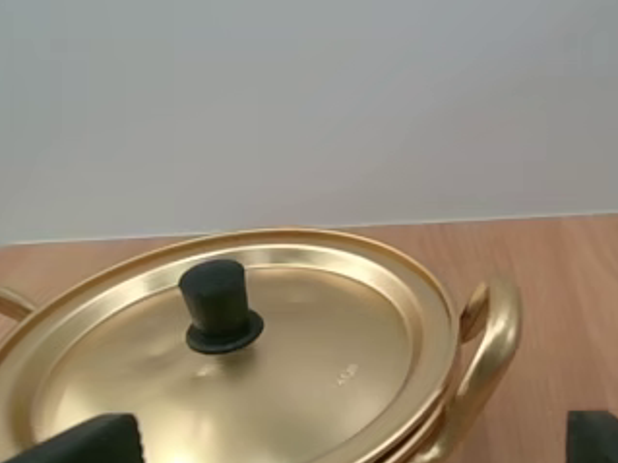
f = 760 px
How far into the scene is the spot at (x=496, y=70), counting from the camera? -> Depth: 44.5 centimeters.
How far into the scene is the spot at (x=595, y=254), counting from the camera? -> Depth: 43.1 centimeters.
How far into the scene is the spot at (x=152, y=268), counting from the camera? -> Depth: 32.8 centimeters.
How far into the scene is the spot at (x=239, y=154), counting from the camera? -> Depth: 50.1 centimeters.
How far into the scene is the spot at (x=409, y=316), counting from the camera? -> Depth: 27.9 centimeters.
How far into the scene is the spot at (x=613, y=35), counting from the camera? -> Depth: 42.3 centimeters.
